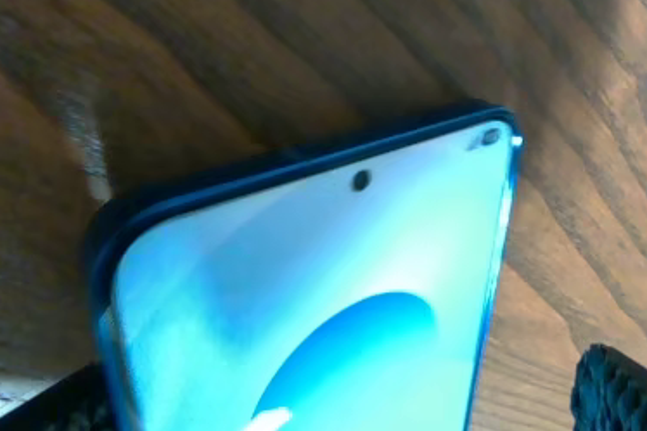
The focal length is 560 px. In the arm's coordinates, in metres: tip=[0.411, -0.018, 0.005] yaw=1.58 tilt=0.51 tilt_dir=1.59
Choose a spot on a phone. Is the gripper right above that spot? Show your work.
Phone: at (294, 272)
Spot straight below the gripper: (349, 362)
Gap right in the picture ≈ -0.009 m
Gap up in the picture ≈ 0.023 m
Picture right, in the arm's axes = (cos(yaw), sin(yaw)) = (cos(1.58), sin(1.58)) = (-0.009, 1.000)
Picture up, in the arm's axes = (-sin(yaw), cos(yaw)) = (-1.000, -0.009)
Move = gap right * picture right + gap up * picture up = -0.009 * (-0.009, 1.000) + 0.023 * (-1.000, -0.009) = (-0.023, -0.009) m
Goal = tip + move = (0.411, -0.018) + (-0.023, -0.009) = (0.388, -0.027) m
Length of the move = sqrt((-0.023)^2 + (-0.009)^2) = 0.025 m
Lined up (within 0.02 m)? 0.025 >= 0.02, so no
